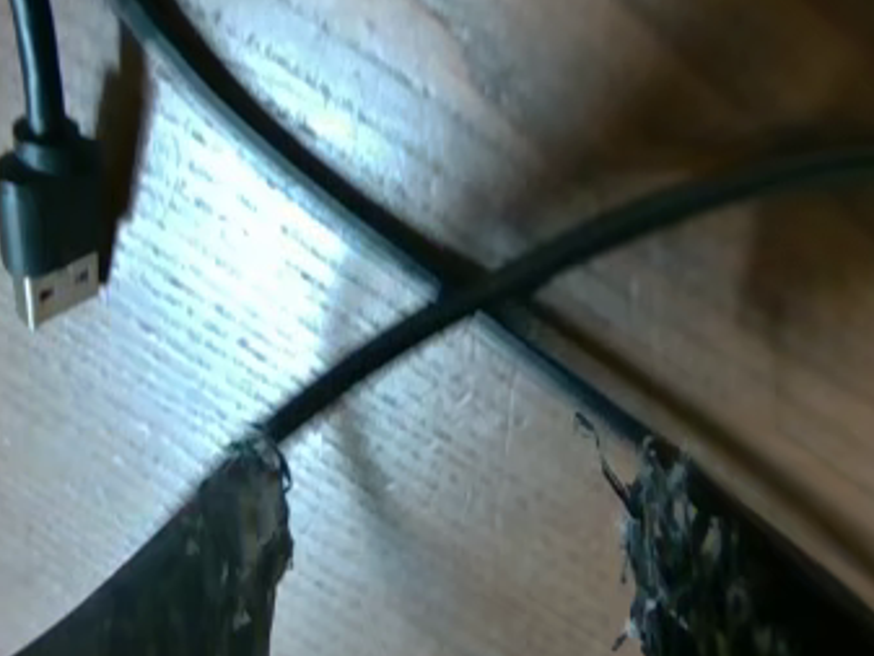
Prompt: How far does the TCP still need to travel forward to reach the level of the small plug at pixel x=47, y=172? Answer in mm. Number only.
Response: 41

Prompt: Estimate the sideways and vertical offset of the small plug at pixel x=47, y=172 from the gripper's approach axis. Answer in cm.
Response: 5.6 to the left / 2.8 up

